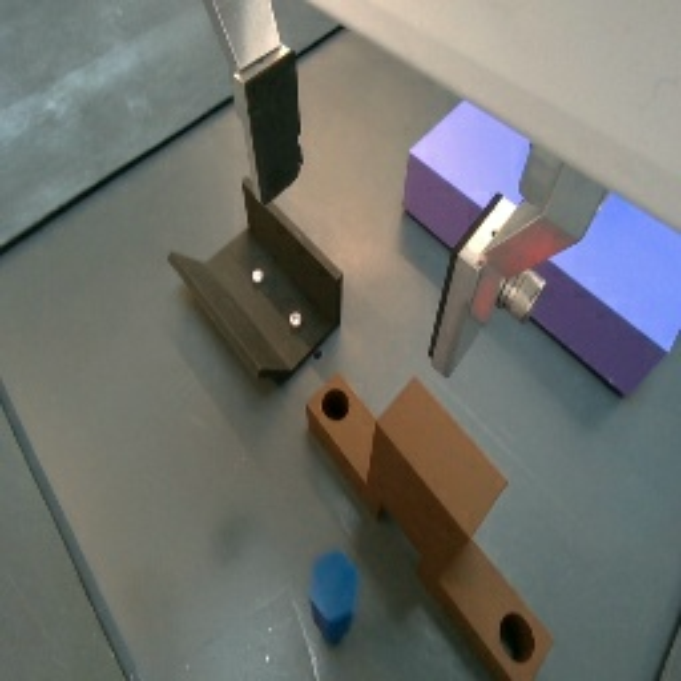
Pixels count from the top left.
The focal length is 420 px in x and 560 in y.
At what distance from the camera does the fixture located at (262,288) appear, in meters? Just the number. 0.365
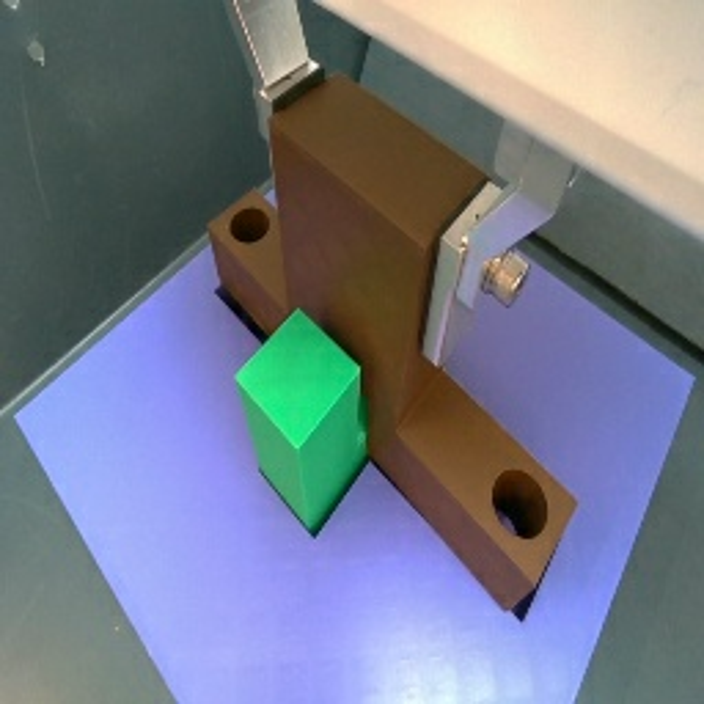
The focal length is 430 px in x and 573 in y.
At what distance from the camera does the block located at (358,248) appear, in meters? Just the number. 0.123
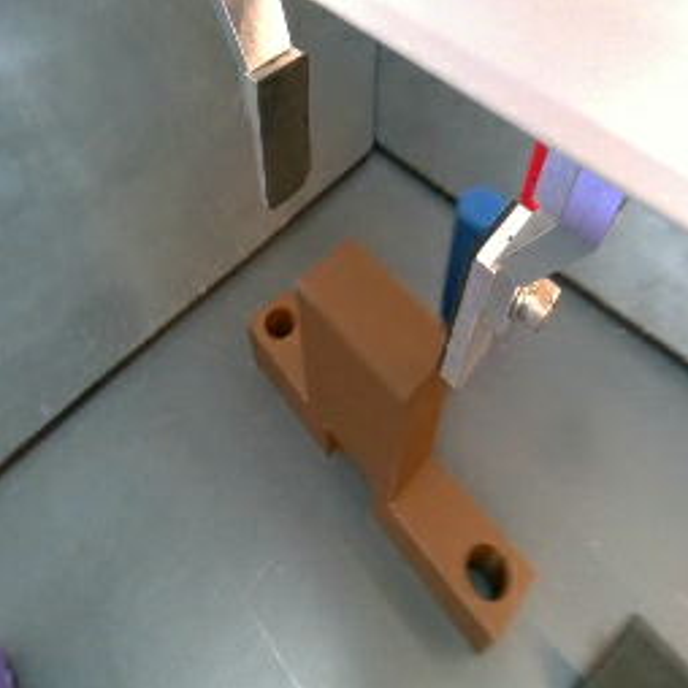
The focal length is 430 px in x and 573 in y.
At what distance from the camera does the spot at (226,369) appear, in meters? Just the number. 0.277
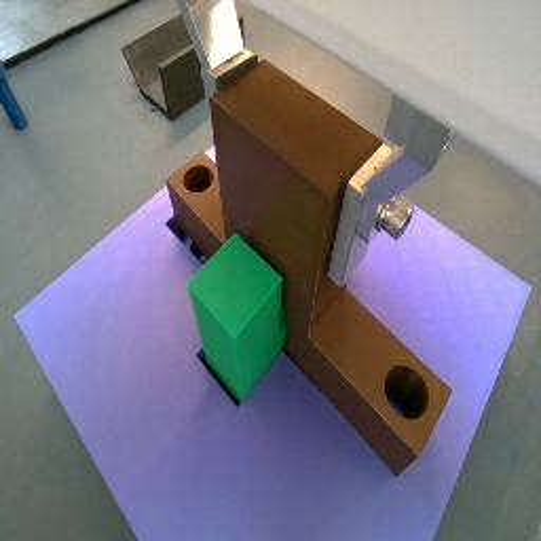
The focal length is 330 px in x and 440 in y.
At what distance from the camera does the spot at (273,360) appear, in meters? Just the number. 0.184
